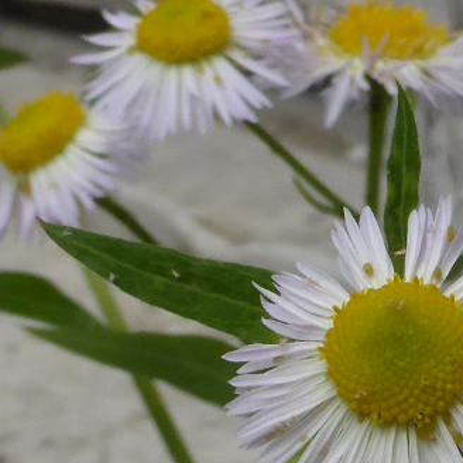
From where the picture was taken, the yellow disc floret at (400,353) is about 9 cm away.
